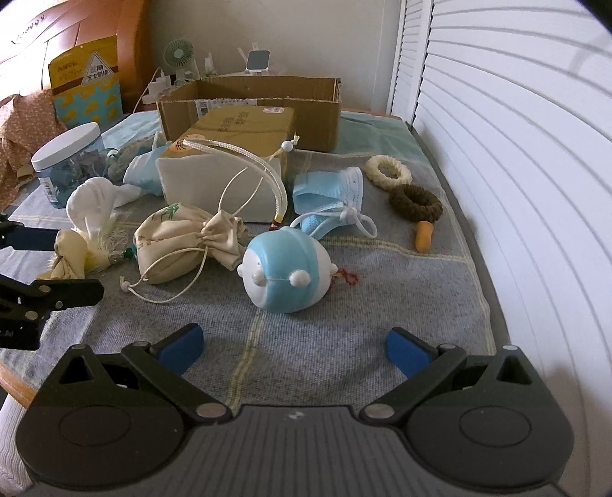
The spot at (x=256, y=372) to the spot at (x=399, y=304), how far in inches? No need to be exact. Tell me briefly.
Around 4 inches, point to point.
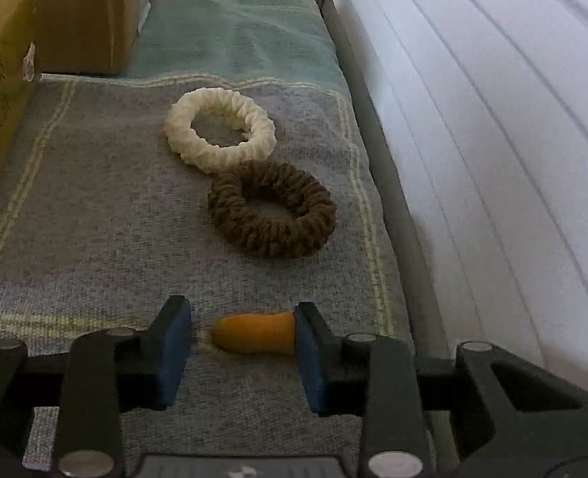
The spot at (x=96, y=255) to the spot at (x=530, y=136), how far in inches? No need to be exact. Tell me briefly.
Around 6 inches, point to point.
